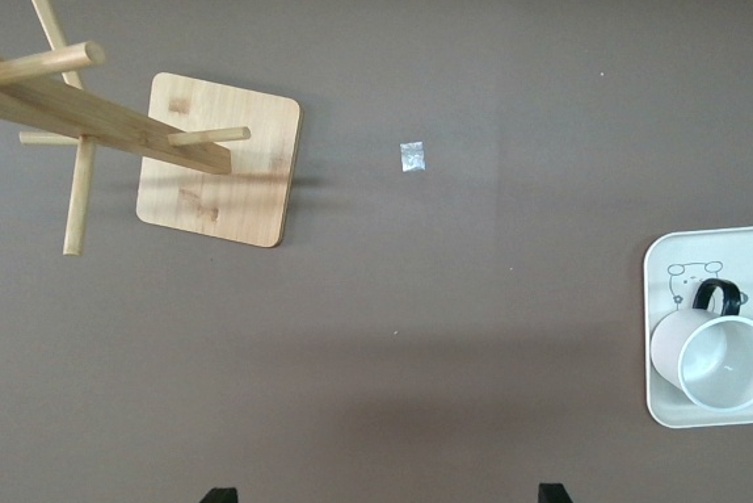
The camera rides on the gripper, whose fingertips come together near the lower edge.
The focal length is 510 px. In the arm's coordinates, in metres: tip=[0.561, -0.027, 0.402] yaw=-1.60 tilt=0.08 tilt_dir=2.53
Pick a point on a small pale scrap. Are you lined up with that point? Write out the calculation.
Small pale scrap: at (412, 151)
Going straight down, the gripper lands at: (429, 307)
Error right in the picture ≈ -0.016 m
Error up in the picture ≈ 0.166 m
Picture right, in the arm's axes = (cos(yaw), sin(yaw)) = (cos(-1.60), sin(-1.60)) = (-0.029, -1.000)
Picture up, in the arm's axes = (-sin(yaw), cos(yaw)) = (1.000, -0.029)
Move = error right × picture right + error up × picture up = -0.016 × (-0.029, -1.000) + 0.166 × (1.000, -0.029) = (0.166, 0.011) m
New position = tip + move = (0.561, -0.027) + (0.166, 0.011) = (0.727, -0.016) m
Length of the move = √(0.166² + 0.011²) = 0.166 m
Lined up (within 0.02 m)? 0.166 ≥ 0.02, so no
